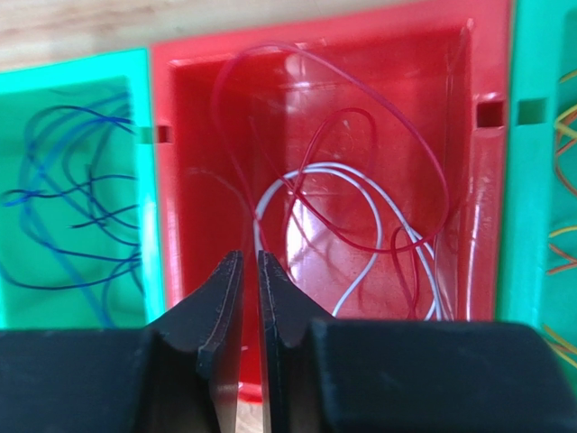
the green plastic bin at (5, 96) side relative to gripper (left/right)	left
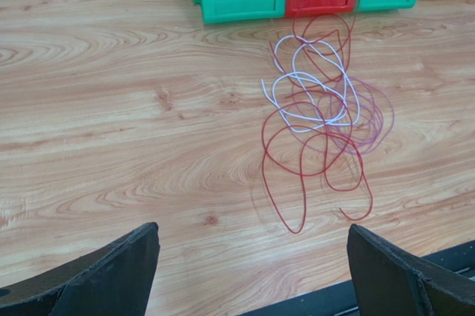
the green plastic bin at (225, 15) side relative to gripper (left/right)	left
